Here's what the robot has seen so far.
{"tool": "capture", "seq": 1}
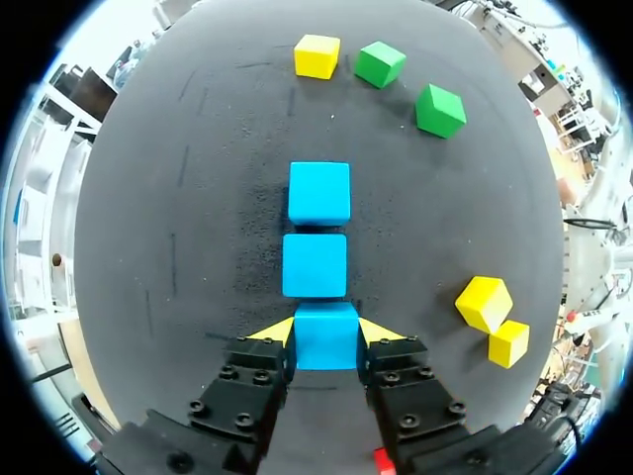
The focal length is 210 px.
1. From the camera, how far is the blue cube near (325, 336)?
~9.4 cm
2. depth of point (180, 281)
~12.0 cm
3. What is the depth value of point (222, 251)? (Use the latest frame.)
~12.4 cm
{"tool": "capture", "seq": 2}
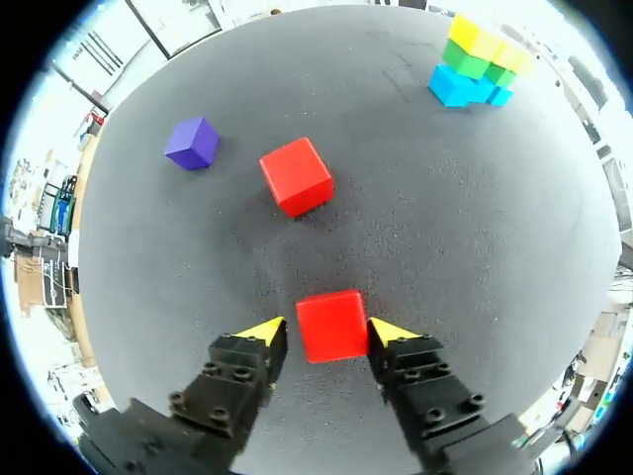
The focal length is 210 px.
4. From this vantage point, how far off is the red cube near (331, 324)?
~9.1 cm
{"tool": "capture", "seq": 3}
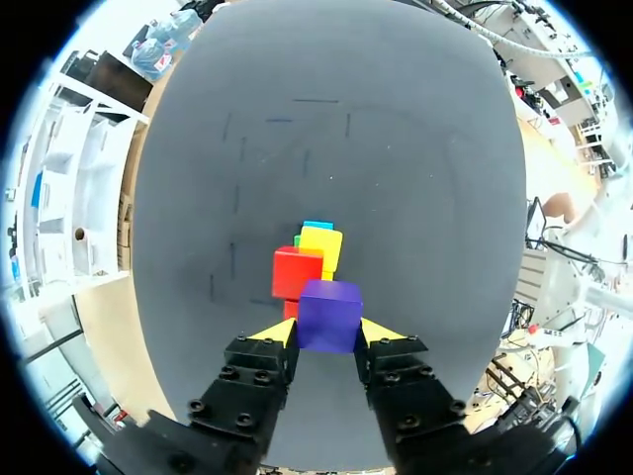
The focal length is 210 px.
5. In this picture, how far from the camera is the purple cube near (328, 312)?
~9.6 cm
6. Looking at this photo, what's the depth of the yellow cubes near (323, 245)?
~15.4 cm
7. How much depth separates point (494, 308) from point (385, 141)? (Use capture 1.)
~3.5 cm
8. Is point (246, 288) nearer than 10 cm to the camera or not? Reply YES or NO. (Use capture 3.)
NO
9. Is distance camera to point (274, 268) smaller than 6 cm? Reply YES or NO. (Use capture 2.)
NO
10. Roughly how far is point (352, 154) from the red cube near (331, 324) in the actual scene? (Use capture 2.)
~10.6 cm
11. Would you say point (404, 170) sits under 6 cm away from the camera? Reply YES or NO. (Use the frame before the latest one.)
NO
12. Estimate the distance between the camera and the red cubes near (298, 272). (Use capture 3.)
~12.5 cm
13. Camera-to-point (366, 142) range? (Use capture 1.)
~13.4 cm
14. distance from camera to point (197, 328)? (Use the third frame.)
~25.1 cm
